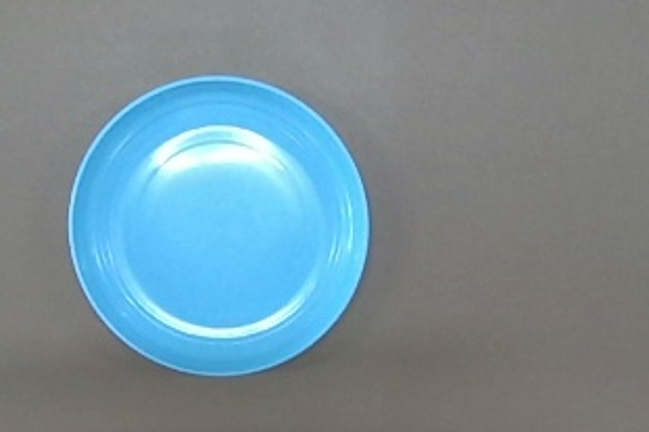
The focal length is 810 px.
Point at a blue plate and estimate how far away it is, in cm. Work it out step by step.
Pixel: (218, 213)
Opposite edges: (113, 120), (324, 331)
Span in the image = sqrt((324 - 113)^2 + (331 - 120)^2) = 298 px
Physical span ≈ 19.6 cm
Depth = focal length * physical span / span in the image = 810 * 19.6 / 298 = 53.3 cm
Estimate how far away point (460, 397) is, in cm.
58.3
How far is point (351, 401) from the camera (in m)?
0.58
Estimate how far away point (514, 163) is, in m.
0.56
